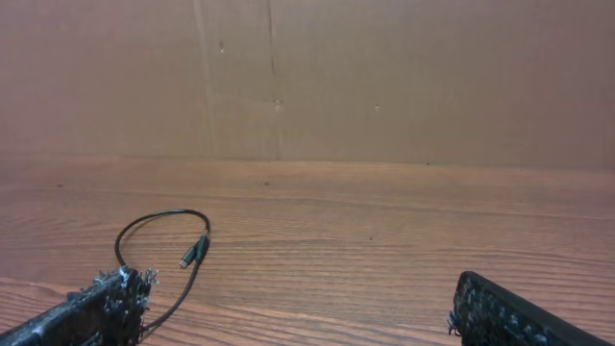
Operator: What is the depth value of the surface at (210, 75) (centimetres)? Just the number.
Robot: 61.1
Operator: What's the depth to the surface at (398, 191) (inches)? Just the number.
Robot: 20.0
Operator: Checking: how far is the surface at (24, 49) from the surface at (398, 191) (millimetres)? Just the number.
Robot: 820
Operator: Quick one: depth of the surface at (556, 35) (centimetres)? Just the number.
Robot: 48.5
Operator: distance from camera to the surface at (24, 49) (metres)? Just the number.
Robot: 0.660
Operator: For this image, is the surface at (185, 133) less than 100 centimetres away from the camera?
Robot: Yep.
